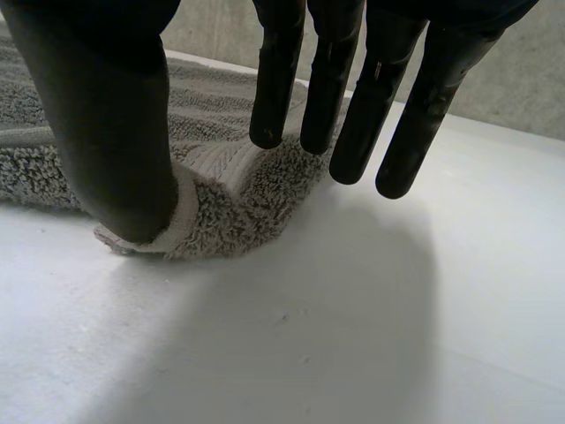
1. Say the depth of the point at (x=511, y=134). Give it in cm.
50.1 cm
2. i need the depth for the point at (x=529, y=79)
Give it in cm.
51.7 cm
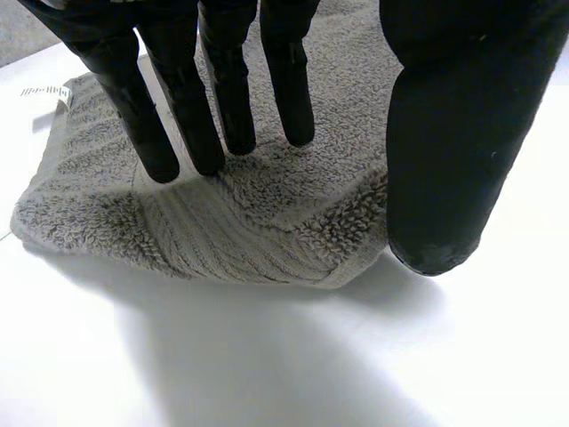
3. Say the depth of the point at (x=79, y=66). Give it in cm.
49.5 cm
